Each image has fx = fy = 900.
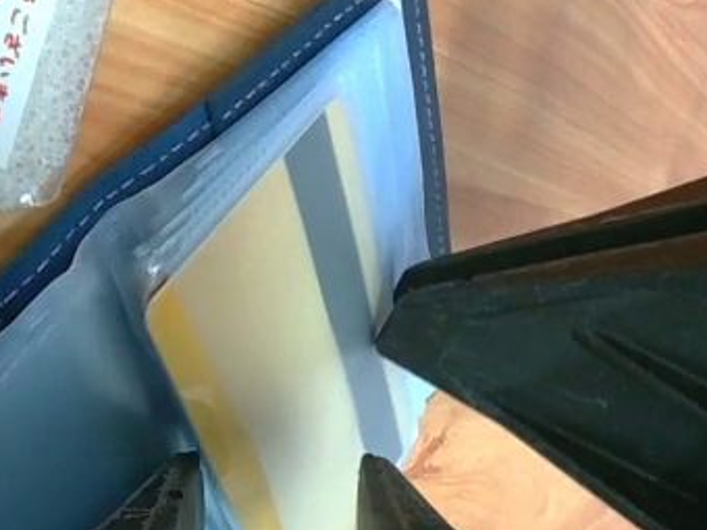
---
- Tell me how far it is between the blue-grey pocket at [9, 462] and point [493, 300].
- 8.6 centimeters
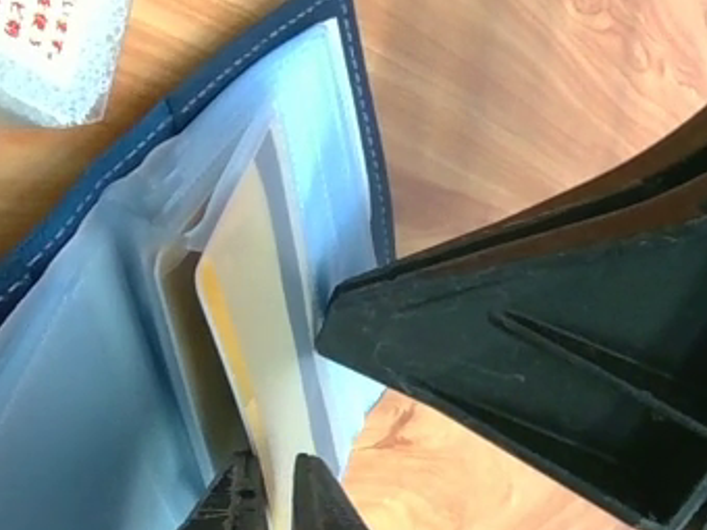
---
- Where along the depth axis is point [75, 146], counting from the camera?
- 14.1 centimeters
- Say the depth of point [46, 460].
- 11.4 centimeters
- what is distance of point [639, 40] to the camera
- 42.3 centimeters
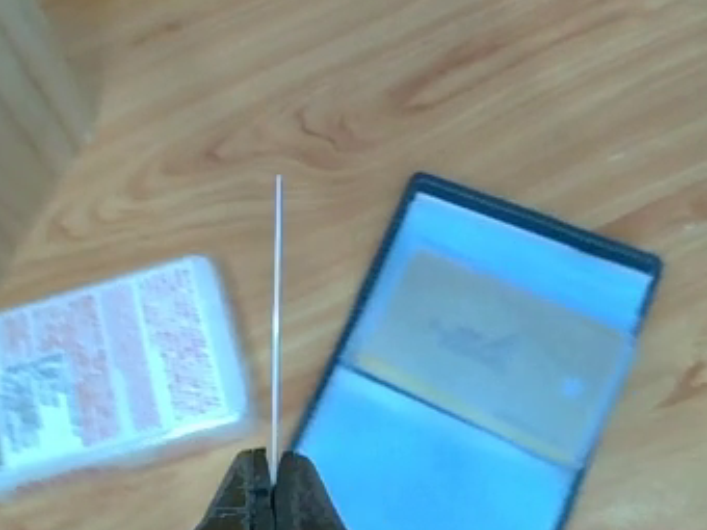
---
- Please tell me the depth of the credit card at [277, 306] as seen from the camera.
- 35.7 centimeters
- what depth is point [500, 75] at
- 39.3 centimeters
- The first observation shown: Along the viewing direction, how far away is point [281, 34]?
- 15.2 centimeters
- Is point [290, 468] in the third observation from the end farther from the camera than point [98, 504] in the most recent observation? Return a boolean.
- false
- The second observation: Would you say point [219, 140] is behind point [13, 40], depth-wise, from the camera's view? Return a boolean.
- true
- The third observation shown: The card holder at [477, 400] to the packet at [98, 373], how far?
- 13.9 centimeters
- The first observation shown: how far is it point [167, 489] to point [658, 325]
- 8.6 centimeters
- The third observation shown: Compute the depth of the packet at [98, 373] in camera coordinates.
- 32.3 centimeters
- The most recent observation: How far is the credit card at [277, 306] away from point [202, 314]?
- 3.8 centimeters
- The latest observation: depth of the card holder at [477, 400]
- 33.1 centimeters
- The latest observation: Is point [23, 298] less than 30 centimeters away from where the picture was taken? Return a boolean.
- false
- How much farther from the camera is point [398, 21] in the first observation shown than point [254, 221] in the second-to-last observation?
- 2.3 centimeters
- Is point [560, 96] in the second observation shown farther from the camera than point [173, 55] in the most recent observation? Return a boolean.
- false
